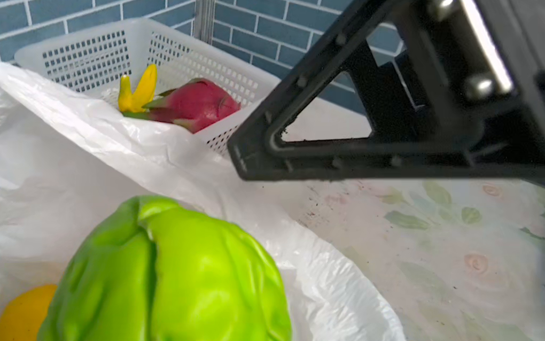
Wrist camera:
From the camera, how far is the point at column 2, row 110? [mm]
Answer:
142 millimetres.
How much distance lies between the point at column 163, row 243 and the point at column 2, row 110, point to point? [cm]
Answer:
13.5 centimetres.
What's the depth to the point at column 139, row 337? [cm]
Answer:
6.1 centimetres.
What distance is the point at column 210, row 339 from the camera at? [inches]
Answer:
2.6 inches.
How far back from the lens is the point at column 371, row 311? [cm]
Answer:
21.3 centimetres.
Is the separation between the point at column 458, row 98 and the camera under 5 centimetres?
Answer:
No.
